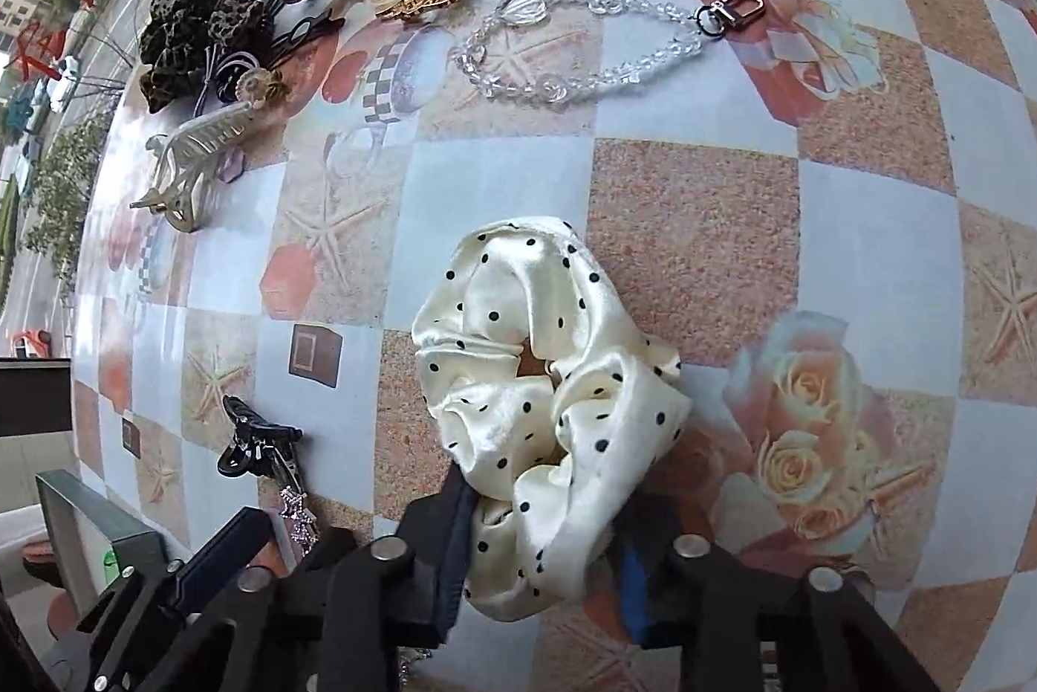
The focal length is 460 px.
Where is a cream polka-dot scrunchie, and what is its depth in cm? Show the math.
Position in the image: (555, 449)
Opposite edges: (441, 436), (676, 383)
Apparent span = √((676 − 441)² + (436 − 383)²) = 241 px
Physical span ≈ 5.6 cm
Depth = focal length × physical span ÷ apparent span = 460 × 5.6 ÷ 241 = 10.7 cm
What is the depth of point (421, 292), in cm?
14.5
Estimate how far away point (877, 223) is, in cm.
10.8
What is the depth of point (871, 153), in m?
0.11
